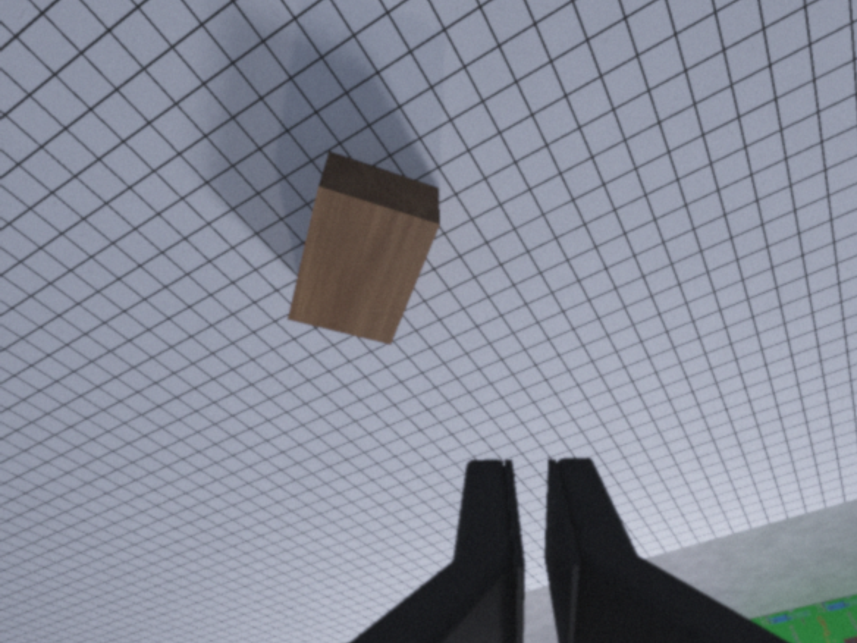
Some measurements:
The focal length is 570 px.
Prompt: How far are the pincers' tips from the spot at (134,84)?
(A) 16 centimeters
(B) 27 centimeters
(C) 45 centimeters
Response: B

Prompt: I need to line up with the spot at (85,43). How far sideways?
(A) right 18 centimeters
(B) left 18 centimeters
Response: B

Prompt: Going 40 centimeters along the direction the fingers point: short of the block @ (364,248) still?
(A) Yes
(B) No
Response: B

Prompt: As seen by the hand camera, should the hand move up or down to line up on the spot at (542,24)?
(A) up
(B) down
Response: A

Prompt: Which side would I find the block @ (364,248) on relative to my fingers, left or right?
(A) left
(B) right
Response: A

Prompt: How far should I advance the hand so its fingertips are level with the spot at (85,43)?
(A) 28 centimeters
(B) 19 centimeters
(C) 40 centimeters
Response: B

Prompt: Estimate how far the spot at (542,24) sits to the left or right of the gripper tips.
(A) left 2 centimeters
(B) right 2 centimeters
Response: B

